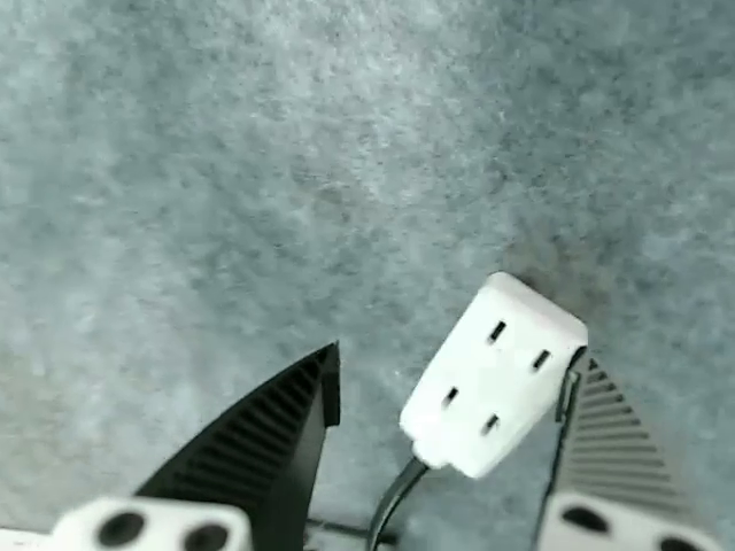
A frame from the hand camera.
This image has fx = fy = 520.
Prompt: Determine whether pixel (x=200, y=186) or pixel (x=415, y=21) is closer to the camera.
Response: Pixel (x=415, y=21)

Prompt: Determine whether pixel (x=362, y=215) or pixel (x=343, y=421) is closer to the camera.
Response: Pixel (x=362, y=215)

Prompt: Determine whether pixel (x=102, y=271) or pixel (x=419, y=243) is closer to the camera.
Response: Pixel (x=419, y=243)

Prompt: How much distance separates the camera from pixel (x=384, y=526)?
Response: About 18.0 cm

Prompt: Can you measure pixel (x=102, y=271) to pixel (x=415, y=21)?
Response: About 13.2 cm

